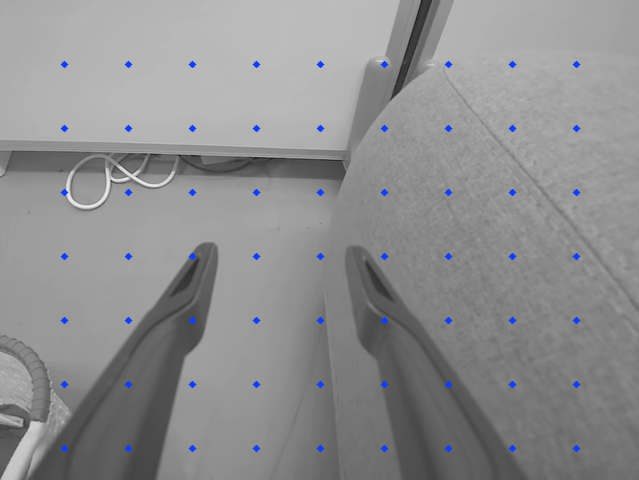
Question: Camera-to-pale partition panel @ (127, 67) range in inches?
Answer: 17.3 inches.

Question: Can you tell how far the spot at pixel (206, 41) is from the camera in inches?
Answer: 17.0 inches.

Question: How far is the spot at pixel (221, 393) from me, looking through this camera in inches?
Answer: 14.5 inches.

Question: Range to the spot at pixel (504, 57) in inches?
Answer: 8.2 inches.

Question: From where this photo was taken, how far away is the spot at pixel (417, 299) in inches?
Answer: 6.0 inches.

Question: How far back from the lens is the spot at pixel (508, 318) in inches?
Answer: 4.5 inches.

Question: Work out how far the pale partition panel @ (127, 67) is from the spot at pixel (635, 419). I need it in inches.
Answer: 23.0 inches.

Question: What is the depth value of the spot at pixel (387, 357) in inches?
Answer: 3.0 inches.

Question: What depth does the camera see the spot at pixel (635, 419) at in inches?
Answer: 3.2 inches.

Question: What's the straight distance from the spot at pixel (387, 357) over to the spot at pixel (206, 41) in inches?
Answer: 19.6 inches.

